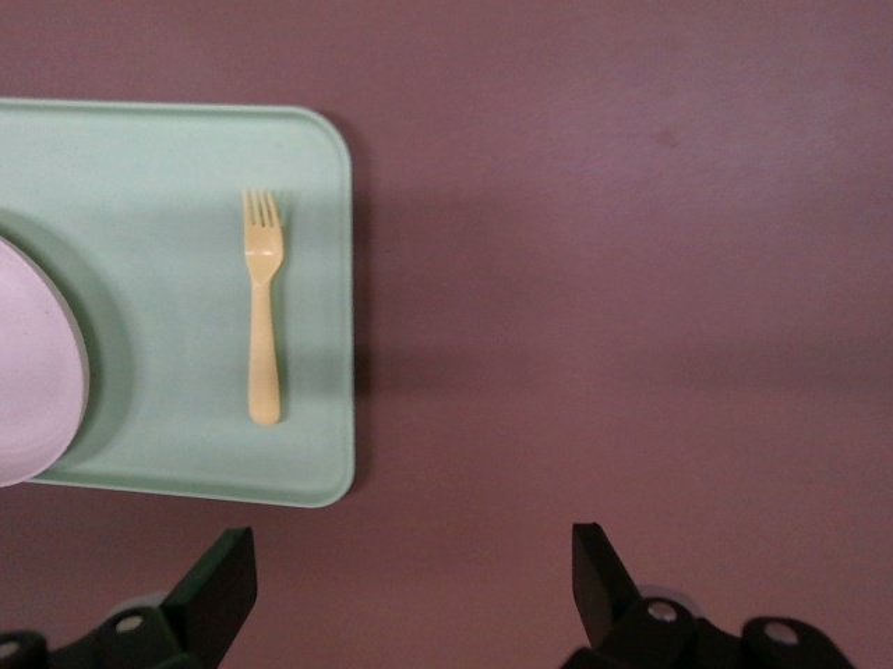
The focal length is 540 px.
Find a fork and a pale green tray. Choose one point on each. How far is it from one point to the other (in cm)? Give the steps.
Fork: at (265, 251), depth ≈ 33.9 cm
Pale green tray: at (119, 194), depth ≈ 34.2 cm
Offset across the image ≈ 10.2 cm
Depth offset = 34.2 - 33.9 = 0.3 cm
Distance = √(offset across the image² + depth offset²) = √(10.2² + 0.3²) = 10.2 cm
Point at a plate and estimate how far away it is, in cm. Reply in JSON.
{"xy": [45, 377], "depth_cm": 37.9}
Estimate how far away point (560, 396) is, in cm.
35.3
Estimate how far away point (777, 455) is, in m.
0.350
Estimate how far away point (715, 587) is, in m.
0.383
